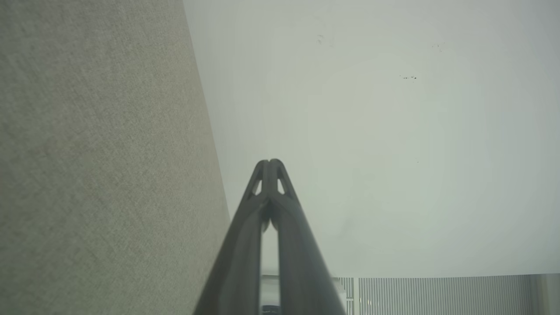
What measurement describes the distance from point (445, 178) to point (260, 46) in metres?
0.799

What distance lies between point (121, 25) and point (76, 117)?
0.091 meters

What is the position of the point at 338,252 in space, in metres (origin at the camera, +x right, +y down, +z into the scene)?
(0.301, 0.510, 1.059)

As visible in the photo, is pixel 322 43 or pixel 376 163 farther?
pixel 376 163

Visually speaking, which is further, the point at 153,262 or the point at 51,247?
the point at 153,262

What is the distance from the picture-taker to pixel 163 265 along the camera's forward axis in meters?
0.240

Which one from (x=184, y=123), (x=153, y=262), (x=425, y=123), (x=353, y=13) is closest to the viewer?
(x=153, y=262)

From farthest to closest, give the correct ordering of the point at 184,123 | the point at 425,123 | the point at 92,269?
the point at 425,123
the point at 184,123
the point at 92,269

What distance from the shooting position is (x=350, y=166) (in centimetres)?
75.6

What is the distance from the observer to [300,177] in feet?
2.593

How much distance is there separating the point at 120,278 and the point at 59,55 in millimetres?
179

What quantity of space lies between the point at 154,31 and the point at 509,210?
1.217m

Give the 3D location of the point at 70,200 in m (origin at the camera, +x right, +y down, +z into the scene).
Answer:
(-0.139, 0.034, 0.137)

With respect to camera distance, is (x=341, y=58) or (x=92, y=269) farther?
(x=341, y=58)

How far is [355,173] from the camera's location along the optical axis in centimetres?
77.3

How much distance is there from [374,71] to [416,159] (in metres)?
0.369

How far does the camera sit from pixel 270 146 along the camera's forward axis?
2.340ft

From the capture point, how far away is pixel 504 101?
607mm

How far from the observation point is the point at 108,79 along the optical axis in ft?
0.540

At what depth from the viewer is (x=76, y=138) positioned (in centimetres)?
14.1

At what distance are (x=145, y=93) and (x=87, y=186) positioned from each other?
0.101 m

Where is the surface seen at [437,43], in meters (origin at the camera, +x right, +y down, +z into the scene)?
(0.401, -0.271, 0.523)

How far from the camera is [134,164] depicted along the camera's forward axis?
0.195 m
